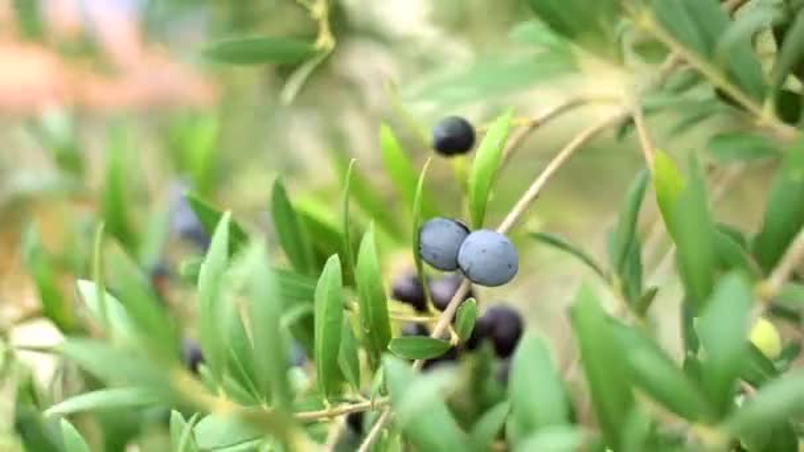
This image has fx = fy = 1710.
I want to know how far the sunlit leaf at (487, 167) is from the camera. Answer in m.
It's 0.372 m away.
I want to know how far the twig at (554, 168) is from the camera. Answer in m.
It's 0.404 m away.
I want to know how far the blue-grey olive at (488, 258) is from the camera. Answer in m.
It's 0.379 m away.
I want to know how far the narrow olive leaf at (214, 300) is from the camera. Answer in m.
It's 0.347 m away.
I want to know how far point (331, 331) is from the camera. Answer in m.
It's 0.358 m away.
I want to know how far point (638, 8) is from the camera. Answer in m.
It's 0.382 m away.
